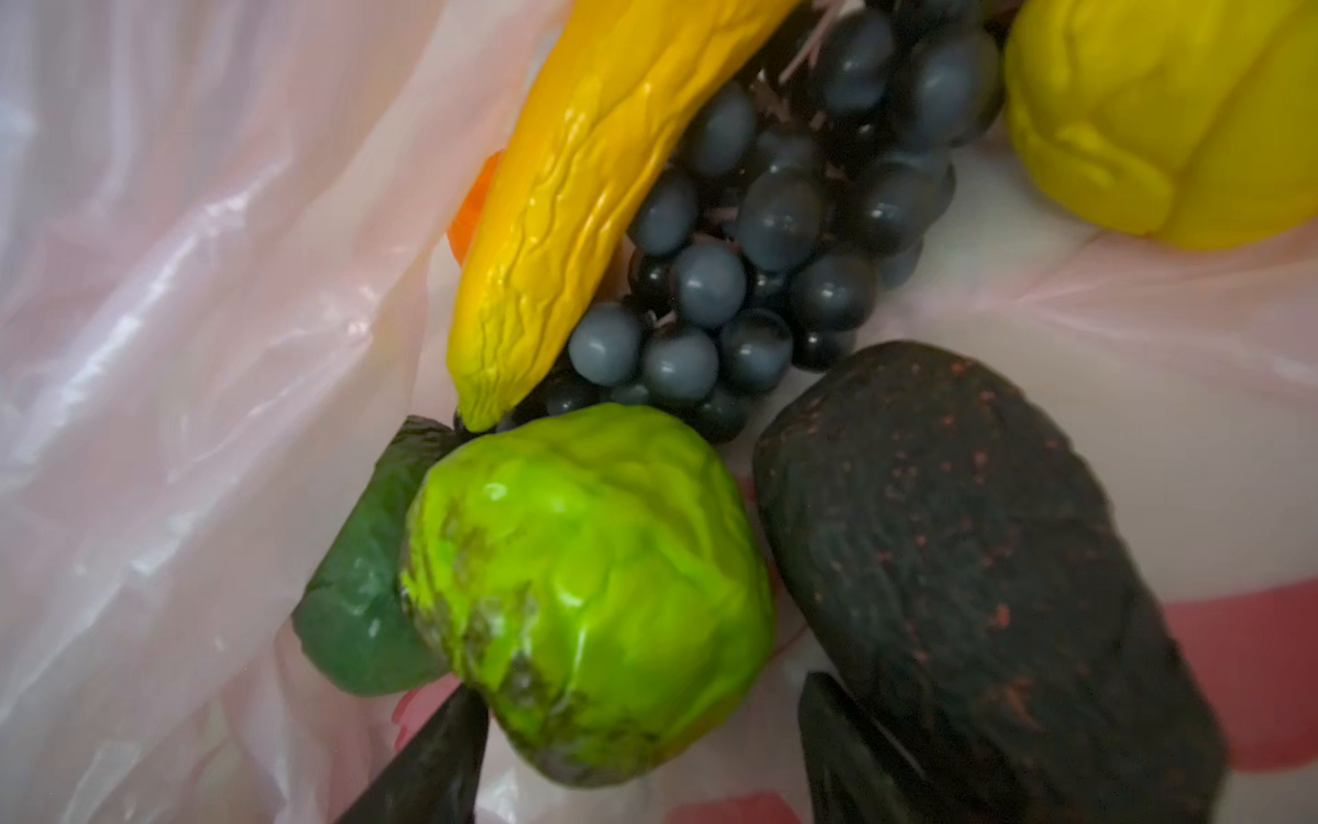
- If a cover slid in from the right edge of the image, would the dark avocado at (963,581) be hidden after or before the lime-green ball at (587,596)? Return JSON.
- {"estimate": "before"}
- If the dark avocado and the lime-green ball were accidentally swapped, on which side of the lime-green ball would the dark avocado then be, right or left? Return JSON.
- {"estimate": "left"}
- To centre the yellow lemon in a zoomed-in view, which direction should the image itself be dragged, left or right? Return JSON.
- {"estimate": "left"}
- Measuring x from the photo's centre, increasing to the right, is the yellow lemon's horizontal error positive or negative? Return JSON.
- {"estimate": "positive"}
